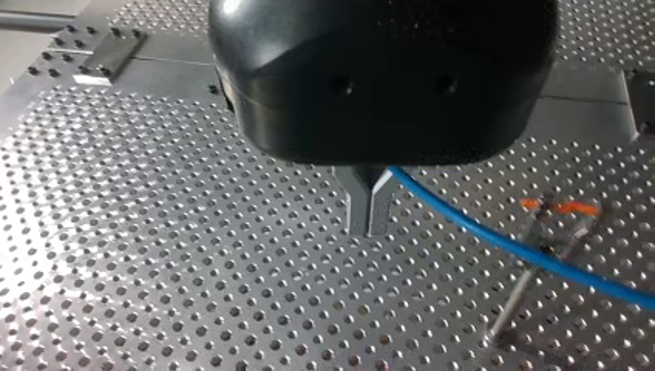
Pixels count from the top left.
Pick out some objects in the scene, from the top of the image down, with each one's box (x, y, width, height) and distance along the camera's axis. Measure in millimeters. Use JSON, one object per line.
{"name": "metal plate", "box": [0, 54, 655, 315], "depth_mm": 428}
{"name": "metal plate", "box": [542, 65, 87, 39], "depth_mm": 518}
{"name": "metal plate", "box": [527, 97, 114, 48], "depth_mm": 482}
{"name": "metal clamp", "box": [485, 195, 114, 151], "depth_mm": 388}

